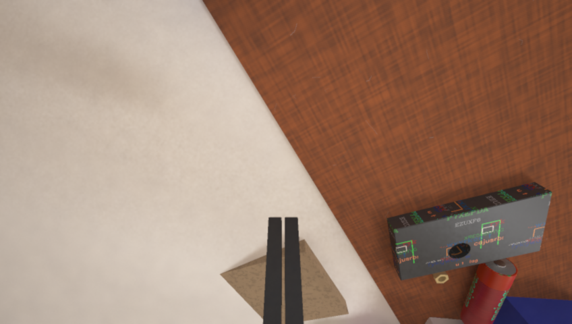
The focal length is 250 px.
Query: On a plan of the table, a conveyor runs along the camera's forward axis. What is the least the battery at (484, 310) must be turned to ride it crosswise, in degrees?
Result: around 86 deg
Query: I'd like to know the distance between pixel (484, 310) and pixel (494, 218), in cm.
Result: around 8.8 cm
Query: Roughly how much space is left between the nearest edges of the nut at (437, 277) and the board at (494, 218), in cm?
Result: around 1.3 cm
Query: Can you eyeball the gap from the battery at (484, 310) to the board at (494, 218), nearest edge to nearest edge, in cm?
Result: around 0.5 cm
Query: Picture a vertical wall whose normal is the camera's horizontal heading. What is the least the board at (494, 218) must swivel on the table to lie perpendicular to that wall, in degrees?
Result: around 75 deg
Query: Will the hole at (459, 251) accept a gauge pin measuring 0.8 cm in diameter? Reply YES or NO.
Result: YES
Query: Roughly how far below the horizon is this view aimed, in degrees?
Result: around 63 deg
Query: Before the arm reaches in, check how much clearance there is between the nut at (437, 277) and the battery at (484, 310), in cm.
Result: around 2.0 cm
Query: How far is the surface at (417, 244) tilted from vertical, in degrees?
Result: around 90 deg
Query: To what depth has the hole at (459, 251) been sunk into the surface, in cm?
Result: around 0.9 cm
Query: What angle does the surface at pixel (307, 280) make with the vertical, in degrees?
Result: around 81 deg
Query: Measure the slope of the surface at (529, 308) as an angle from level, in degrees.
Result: around 90 deg
